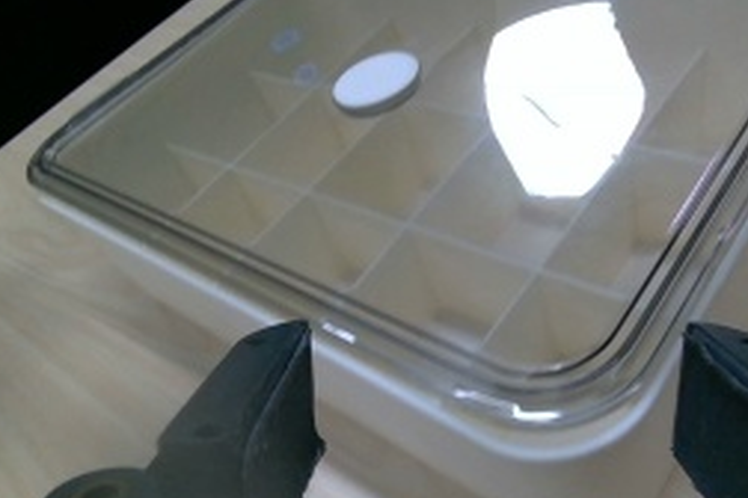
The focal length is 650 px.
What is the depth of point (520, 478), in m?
0.154
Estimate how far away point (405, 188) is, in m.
0.307
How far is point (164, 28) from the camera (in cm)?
57.7
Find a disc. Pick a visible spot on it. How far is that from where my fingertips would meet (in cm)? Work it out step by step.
Where the fingertips would meet: pixel (488, 375), depth ≈ 11.2 cm
Disc: pixel (378, 78), depth ≈ 24.3 cm
Forward = object depth - fingertip depth = 24.3 - 11.2 = 13.1 cm
Right of the fingertips ≈ -3.1 cm
Down from the fingertips ≈ -10.3 cm
Straight-line distance = √(forward² + right² + down²) = √(13.1² + (-3.1)² + (-10.3)²) = 17.0 cm
